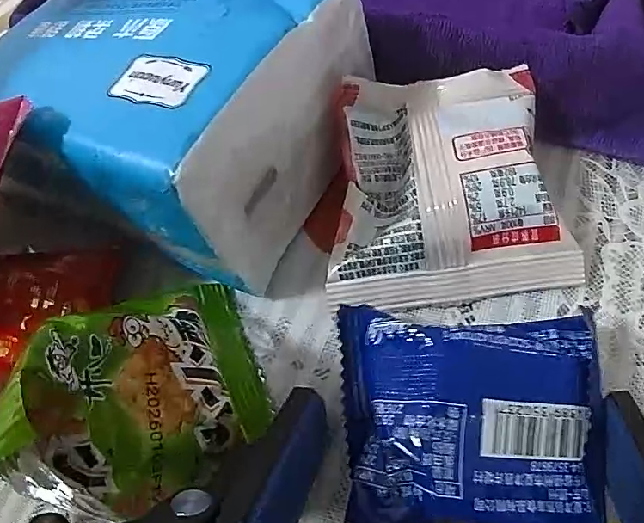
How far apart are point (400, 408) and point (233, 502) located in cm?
4.0

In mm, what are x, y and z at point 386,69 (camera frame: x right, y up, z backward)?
(20, 65, -171)

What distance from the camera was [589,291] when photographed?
0.419 feet

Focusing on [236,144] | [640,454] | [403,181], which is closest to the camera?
[640,454]

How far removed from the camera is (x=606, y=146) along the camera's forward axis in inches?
5.92

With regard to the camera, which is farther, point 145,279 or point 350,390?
point 145,279

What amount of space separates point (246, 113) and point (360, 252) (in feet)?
0.150

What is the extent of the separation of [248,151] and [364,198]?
0.037m

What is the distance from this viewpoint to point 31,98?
5.46 inches

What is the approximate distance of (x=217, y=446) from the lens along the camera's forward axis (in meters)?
0.110

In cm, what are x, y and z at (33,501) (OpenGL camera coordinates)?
(-8.7, -6.5, -12.4)

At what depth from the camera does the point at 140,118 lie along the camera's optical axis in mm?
117

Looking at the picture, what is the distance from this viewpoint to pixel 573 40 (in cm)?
13.6

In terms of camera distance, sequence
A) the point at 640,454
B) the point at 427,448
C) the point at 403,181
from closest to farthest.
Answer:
the point at 640,454
the point at 427,448
the point at 403,181

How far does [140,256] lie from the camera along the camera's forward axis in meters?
0.157

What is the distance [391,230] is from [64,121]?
9.3 cm

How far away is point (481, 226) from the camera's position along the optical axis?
0.128 meters

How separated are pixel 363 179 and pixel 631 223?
0.263 ft

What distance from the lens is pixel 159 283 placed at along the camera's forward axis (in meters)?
0.155

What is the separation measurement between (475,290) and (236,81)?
8.0 cm

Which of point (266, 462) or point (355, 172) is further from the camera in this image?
point (355, 172)

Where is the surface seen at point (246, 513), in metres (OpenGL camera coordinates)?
(-0.013, -0.037, -0.073)

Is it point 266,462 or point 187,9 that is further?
point 187,9
